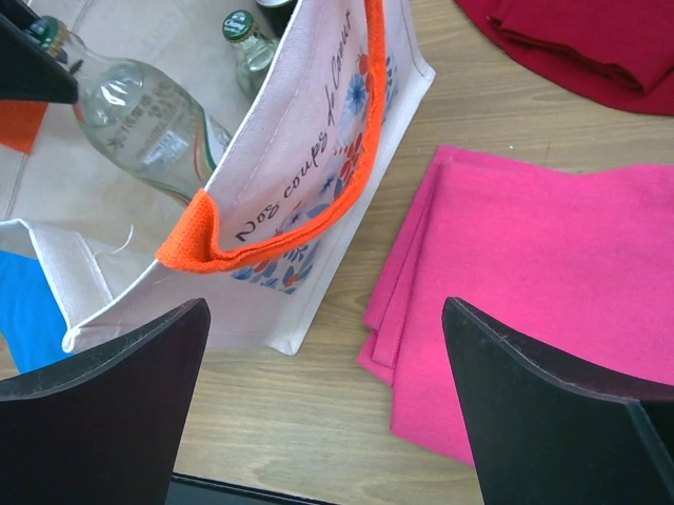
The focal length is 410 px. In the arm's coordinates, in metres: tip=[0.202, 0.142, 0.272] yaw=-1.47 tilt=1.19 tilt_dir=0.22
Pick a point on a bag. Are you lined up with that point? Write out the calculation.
Bag: at (258, 244)
Spot straight below the gripper: (407, 349)
Gap right in the image ≈ -0.056 m
Gap up in the image ≈ 0.047 m
Image right, in the arm's axes = (cos(yaw), sin(yaw)) = (cos(-1.47), sin(-1.47)) = (0.101, -0.995)
Image up, in the arm's axes = (-sin(yaw), cos(yaw)) = (0.995, 0.101)
Move = gap right × image right + gap up × image up = -0.056 × (0.101, -0.995) + 0.047 × (0.995, 0.101) = (0.041, 0.060) m
Target = tip + move = (0.202, 0.142) + (0.041, 0.060) = (0.243, 0.202) m
Distance to move = √(0.041² + 0.060²) = 0.073 m
Lined up (within 0.02 m)? 0.073 ≥ 0.02, so no
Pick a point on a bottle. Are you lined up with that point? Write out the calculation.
Bottle: at (137, 116)
Spot straight below the gripper: (407, 349)
Gap right in the image ≈ -0.119 m
Gap up in the image ≈ 0.121 m
Image right, in the arm's axes = (cos(yaw), sin(yaw)) = (cos(-1.47), sin(-1.47)) = (0.101, -0.995)
Image up, in the arm's axes = (-sin(yaw), cos(yaw)) = (0.995, 0.101)
Move = gap right × image right + gap up × image up = -0.119 × (0.101, -0.995) + 0.121 × (0.995, 0.101) = (0.108, 0.131) m
Target = tip + move = (0.202, 0.142) + (0.108, 0.131) = (0.310, 0.273) m
Distance to move = √(0.108² + 0.131²) = 0.170 m
Lined up (within 0.02 m)? 0.170 ≥ 0.02, so no
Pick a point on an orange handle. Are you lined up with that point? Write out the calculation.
Orange handle: at (191, 249)
Spot straight below the gripper: (407, 349)
Gap right in the image ≈ -0.069 m
Gap up in the image ≈ 0.033 m
Image right, in the arm's axes = (cos(yaw), sin(yaw)) = (cos(-1.47), sin(-1.47)) = (0.101, -0.995)
Image up, in the arm's axes = (-sin(yaw), cos(yaw)) = (0.995, 0.101)
Move = gap right × image right + gap up × image up = -0.069 × (0.101, -0.995) + 0.033 × (0.995, 0.101) = (0.026, 0.072) m
Target = tip + move = (0.202, 0.142) + (0.026, 0.072) = (0.228, 0.214) m
Distance to move = √(0.026² + 0.072²) = 0.077 m
Lined up (within 0.02 m)? 0.077 ≥ 0.02, so no
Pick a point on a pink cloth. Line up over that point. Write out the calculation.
Pink cloth: at (562, 255)
Spot straight below the gripper: (407, 349)
Gap right in the image ≈ 0.134 m
Gap up in the image ≈ 0.074 m
Image right, in the arm's axes = (cos(yaw), sin(yaw)) = (cos(-1.47), sin(-1.47)) = (0.101, -0.995)
Image up, in the arm's axes = (-sin(yaw), cos(yaw)) = (0.995, 0.101)
Move = gap right × image right + gap up × image up = 0.134 × (0.101, -0.995) + 0.074 × (0.995, 0.101) = (0.087, -0.126) m
Target = tip + move = (0.202, 0.142) + (0.087, -0.126) = (0.289, 0.016) m
Distance to move = √(0.087² + (-0.126)²) = 0.153 m
Lined up before the move (within 0.02 m)? 0.153 ≥ 0.02, so no
